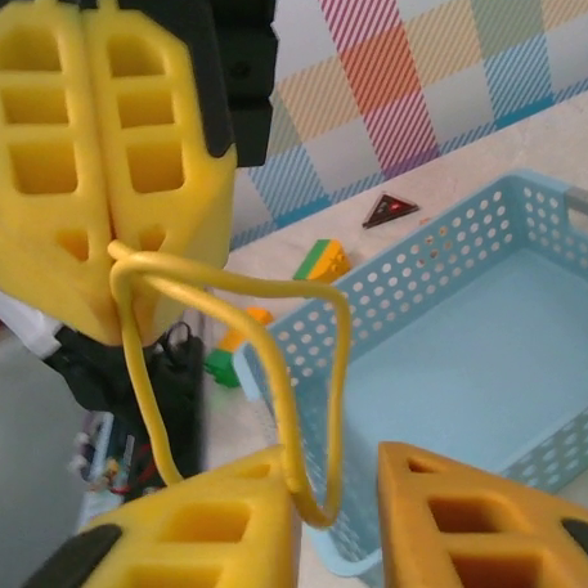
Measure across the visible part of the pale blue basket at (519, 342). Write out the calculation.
Actual size ≈ 21.8 cm
Edge pixels: (421, 229), (576, 474)
Apparent size = √((576 - 421)² + (474 - 229)²) = 290 px
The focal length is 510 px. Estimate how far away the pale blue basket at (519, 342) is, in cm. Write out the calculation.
Depth = focal length × actual size / apparent size = 510 × 21.8 / 290 = 38.3 cm
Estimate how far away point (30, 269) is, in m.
0.088
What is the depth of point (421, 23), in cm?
62.8
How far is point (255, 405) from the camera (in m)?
0.354
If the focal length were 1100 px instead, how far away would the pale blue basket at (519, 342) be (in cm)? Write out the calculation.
Depth = focal length × actual size / apparent size = 1100 × 21.8 / 290 = 82.7 cm
